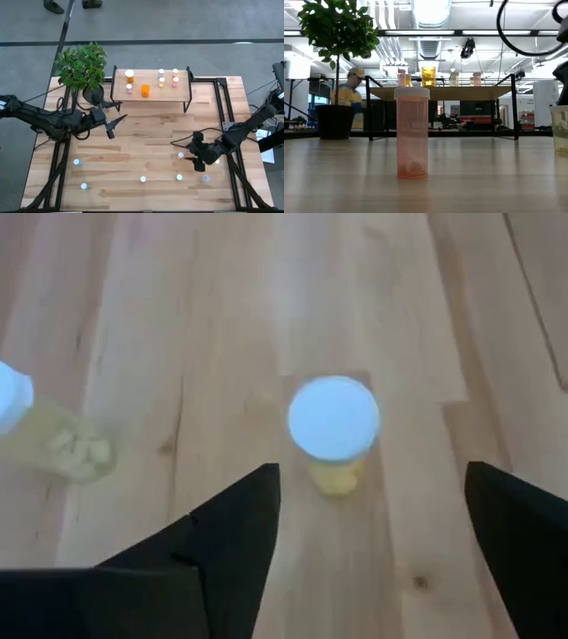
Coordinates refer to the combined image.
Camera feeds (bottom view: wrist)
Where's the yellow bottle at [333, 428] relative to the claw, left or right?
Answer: left
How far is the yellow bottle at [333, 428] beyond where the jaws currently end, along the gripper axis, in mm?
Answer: 8
